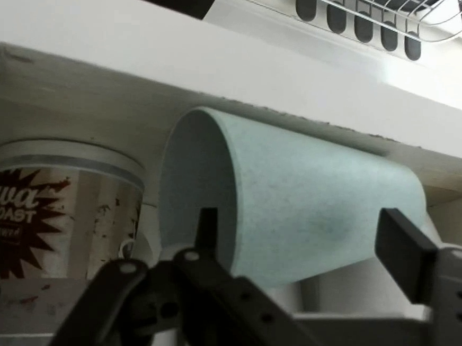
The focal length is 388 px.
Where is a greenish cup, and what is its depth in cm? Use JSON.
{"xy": [309, 198], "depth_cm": 16.0}
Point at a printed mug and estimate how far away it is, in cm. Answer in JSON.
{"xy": [60, 211], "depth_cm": 19.5}
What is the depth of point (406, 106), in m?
0.23
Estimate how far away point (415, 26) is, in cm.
75.7
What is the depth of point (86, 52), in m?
0.14
